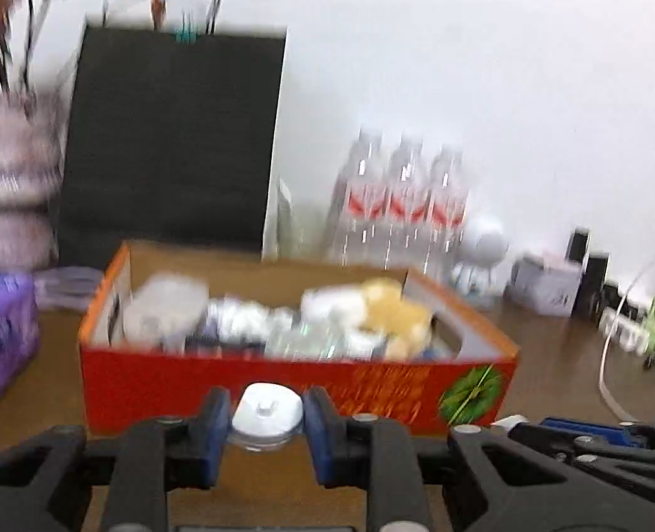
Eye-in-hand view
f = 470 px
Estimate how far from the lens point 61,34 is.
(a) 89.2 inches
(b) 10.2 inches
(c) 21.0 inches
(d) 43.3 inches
c
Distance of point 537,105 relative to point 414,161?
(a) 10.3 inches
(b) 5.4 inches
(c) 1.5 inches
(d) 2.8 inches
a
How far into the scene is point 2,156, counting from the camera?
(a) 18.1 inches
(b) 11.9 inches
a
